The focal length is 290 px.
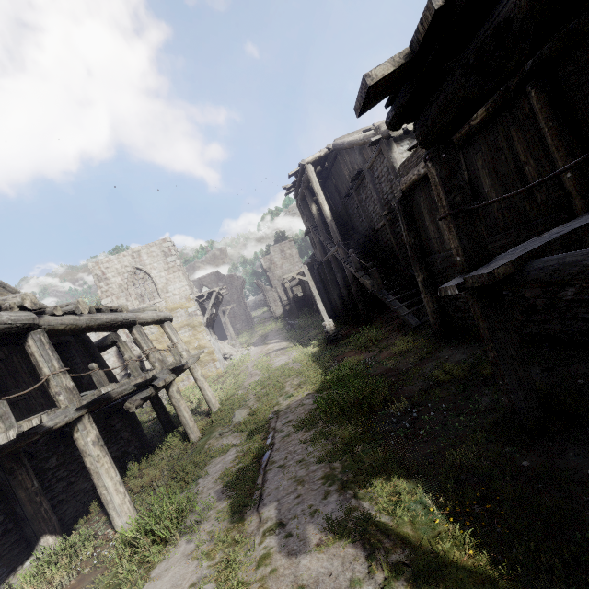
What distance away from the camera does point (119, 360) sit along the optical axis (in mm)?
22484

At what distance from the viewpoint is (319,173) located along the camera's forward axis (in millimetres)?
20859

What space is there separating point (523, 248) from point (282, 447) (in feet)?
18.7

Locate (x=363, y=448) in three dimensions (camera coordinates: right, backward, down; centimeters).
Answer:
(121, -515, 269)

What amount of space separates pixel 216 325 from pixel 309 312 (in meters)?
17.2

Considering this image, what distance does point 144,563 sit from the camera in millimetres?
4395

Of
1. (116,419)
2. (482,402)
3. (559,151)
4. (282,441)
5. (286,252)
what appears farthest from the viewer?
(286,252)

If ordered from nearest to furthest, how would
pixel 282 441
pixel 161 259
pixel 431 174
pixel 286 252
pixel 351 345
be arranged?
pixel 431 174, pixel 282 441, pixel 351 345, pixel 161 259, pixel 286 252

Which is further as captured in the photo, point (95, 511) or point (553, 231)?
point (95, 511)

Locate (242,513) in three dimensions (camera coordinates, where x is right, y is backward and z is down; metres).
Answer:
(-0.82, -4.62, 3.44)

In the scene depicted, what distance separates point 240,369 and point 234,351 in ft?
25.9

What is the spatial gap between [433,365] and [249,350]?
2133cm

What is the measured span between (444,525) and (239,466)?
4381mm

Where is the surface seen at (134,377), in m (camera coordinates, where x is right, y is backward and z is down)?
(-4.93, -9.10, 2.57)

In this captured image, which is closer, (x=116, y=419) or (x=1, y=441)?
(x=1, y=441)

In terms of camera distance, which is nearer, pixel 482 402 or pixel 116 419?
pixel 482 402

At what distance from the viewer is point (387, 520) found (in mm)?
3412

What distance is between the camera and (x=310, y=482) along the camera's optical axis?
4.70 m

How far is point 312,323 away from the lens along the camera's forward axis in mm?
28312

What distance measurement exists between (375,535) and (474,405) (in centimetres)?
311

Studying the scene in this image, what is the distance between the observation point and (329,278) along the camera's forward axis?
2202cm

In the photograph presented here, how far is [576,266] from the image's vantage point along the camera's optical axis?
2656mm

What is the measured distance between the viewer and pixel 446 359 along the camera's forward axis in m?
7.73
